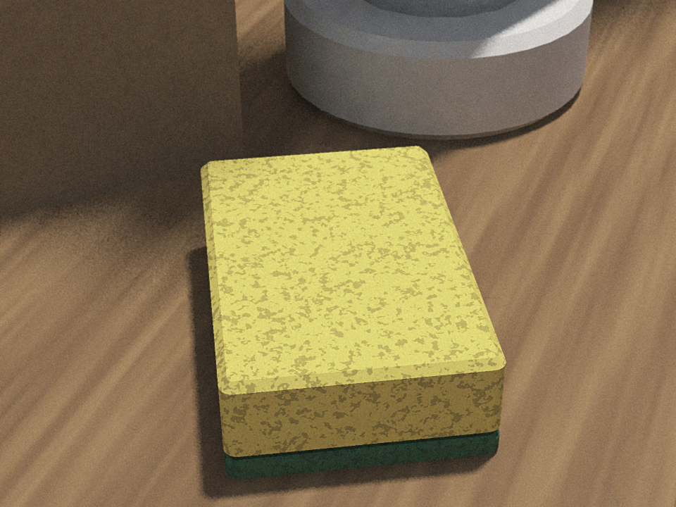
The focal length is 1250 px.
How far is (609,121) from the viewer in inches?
16.52

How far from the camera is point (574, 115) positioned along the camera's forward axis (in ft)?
1.39

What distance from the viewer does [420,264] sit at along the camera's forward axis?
0.995ft

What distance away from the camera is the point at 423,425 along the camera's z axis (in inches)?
11.03

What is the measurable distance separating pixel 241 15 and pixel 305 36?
88mm

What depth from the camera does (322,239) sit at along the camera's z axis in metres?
0.31

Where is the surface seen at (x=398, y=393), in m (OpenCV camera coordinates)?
(0.013, 0.031, 0.274)

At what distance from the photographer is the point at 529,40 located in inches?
15.58

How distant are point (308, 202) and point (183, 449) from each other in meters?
0.07

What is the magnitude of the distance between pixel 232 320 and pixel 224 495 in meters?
0.04

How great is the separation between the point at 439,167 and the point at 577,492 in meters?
0.14

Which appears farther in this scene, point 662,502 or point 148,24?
point 148,24

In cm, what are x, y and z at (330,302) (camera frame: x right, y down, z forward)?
(-0.2, 1.1, 29.1)

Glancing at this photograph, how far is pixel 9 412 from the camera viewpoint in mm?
303

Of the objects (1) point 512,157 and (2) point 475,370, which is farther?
(1) point 512,157

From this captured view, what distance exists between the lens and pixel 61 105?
0.36 meters

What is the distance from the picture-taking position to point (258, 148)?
40.7 cm

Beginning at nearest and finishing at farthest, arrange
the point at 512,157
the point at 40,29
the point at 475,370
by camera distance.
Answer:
the point at 475,370 → the point at 40,29 → the point at 512,157

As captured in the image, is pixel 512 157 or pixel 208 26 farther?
pixel 512 157

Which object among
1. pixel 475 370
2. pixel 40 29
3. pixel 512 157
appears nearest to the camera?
pixel 475 370

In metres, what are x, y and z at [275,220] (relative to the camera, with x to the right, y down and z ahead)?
(-0.016, -0.008, 0.320)

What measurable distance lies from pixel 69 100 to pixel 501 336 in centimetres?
14.2

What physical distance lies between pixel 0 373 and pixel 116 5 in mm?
109
